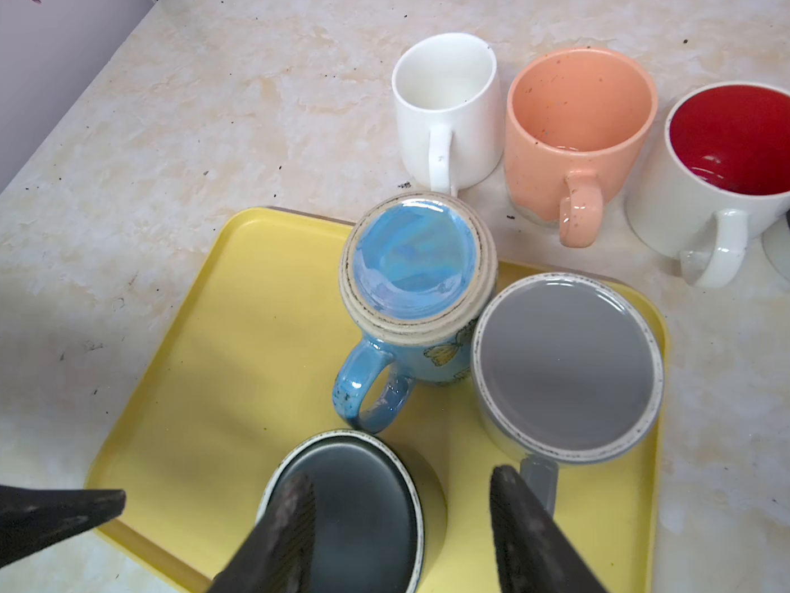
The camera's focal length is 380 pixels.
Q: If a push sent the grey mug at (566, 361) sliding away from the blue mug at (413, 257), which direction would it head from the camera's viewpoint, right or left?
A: right
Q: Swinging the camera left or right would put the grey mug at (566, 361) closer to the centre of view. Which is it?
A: right
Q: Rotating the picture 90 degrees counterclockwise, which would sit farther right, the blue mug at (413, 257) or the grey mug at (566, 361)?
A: the grey mug
